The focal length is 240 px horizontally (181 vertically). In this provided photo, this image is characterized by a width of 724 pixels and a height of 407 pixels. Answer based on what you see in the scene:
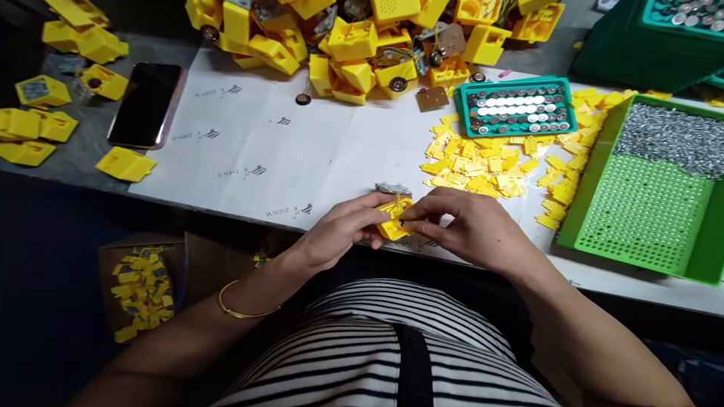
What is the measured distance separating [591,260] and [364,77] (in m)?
0.381

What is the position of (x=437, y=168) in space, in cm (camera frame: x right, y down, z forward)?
(9.4, -5.9, 29.2)

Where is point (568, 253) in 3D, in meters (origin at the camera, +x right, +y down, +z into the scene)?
(0.241, 0.077, 0.261)

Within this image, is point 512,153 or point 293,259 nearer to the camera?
point 293,259

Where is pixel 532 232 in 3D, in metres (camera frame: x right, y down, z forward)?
(0.207, 0.046, 0.273)

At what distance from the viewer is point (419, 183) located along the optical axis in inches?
11.72

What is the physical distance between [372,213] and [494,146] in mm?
193

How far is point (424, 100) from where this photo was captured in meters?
0.301

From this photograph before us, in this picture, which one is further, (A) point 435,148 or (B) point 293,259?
(A) point 435,148

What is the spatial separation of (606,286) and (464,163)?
0.825 ft

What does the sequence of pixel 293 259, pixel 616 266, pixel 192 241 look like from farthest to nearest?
1. pixel 192 241
2. pixel 616 266
3. pixel 293 259

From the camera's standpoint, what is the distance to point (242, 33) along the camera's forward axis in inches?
10.86

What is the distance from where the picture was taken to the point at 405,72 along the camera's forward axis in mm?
259

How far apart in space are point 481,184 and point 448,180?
0.041 meters

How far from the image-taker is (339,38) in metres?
0.252

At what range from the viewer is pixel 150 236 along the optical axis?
0.936 m

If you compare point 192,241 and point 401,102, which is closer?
point 401,102

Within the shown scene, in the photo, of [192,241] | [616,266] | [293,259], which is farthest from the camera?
[192,241]

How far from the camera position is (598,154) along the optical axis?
254 mm

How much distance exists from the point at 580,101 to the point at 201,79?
0.506 metres

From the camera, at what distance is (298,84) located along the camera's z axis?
0.340 meters

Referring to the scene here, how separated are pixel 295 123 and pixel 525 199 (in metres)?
0.324

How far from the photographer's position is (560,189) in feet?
0.864
